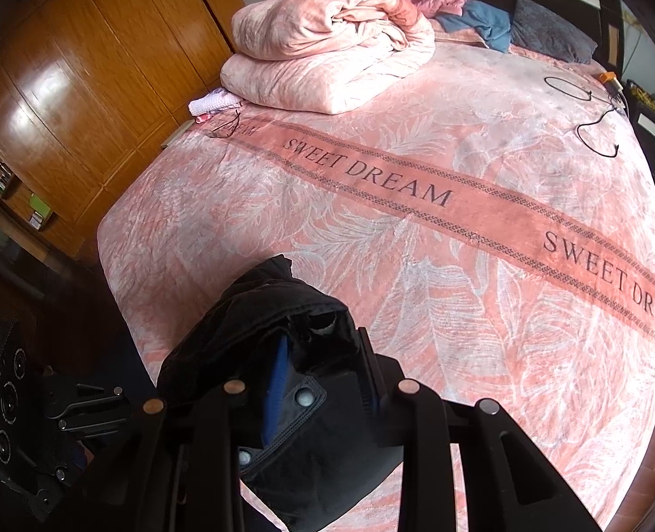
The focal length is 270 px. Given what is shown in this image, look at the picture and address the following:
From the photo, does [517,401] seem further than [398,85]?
No

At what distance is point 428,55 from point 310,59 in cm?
41.8

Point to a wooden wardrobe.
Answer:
[77, 91]

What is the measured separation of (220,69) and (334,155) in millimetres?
2128

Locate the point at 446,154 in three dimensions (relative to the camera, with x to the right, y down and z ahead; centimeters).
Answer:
(23.0, -21.6, 45.8)

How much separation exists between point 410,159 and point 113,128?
81.78 inches

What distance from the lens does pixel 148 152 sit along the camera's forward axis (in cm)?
165.0

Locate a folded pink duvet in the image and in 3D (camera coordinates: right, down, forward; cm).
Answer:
(329, 55), at (0.8, -56.1, 56.1)

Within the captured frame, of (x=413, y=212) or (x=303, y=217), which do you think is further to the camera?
(x=303, y=217)

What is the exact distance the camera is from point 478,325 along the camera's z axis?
29.7 cm

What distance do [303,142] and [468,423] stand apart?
643 millimetres

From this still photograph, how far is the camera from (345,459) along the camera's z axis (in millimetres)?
232

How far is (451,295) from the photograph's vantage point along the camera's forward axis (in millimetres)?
327

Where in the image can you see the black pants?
(254, 329)

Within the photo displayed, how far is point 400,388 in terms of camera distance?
2.99 inches

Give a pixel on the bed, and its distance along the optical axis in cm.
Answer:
(452, 267), 34.4 cm

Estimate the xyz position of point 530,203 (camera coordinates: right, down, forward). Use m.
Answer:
(0.340, -0.105, 0.349)

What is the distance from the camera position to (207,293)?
1.485ft

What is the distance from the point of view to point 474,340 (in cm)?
28.9

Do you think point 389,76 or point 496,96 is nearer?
point 496,96

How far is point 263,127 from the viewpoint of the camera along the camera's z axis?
706mm
